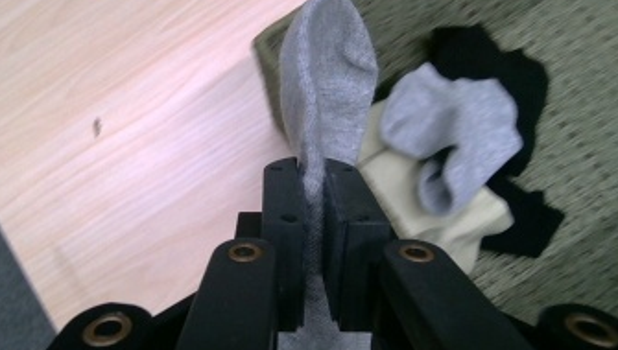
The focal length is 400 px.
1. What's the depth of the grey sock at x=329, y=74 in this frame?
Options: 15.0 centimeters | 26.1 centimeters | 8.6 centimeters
15.0 centimeters
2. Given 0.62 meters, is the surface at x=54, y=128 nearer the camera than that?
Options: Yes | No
Yes
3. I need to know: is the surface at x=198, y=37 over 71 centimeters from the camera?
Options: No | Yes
No
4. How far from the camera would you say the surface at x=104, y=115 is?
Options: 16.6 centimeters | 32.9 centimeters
32.9 centimeters
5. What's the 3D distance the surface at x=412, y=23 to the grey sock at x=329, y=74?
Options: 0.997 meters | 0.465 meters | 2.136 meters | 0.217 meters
0.217 meters
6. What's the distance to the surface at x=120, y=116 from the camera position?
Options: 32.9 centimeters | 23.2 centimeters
32.9 centimeters
